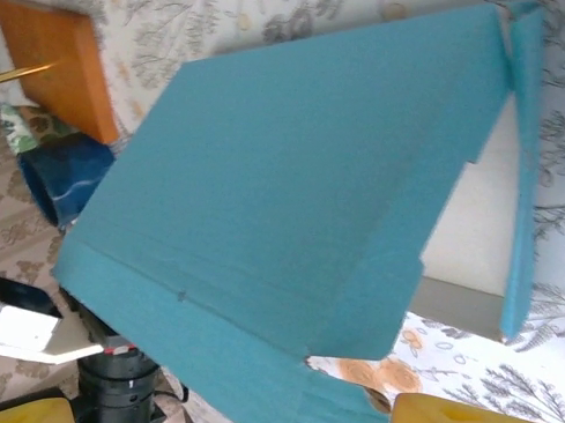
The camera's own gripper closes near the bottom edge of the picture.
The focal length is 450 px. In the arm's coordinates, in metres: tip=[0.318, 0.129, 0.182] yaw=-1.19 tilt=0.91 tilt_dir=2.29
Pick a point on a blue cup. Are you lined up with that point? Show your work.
Blue cup: pixel (64, 170)
Where the gripper would land if lowered vertically: (560, 150)
Error right in the image ~ -0.384 m
Error up in the image ~ -0.153 m
Image right, in the arm's axes = (cos(yaw), sin(yaw)) = (cos(-1.19), sin(-1.19)) = (0.372, -0.928)
Image up, in the arm's axes = (-sin(yaw), cos(yaw)) = (0.928, 0.372)
Move = error right * image right + error up * image up = -0.384 * (0.372, -0.928) + (-0.153) * (0.928, 0.372) = (-0.285, 0.299) m
Target = tip + move = (0.318, 0.129) + (-0.285, 0.299) = (0.033, 0.428) m
Length of the move = sqrt((-0.285)**2 + 0.299**2) = 0.413 m
Lined up (within 0.02 m)? 0.413 >= 0.02, so no
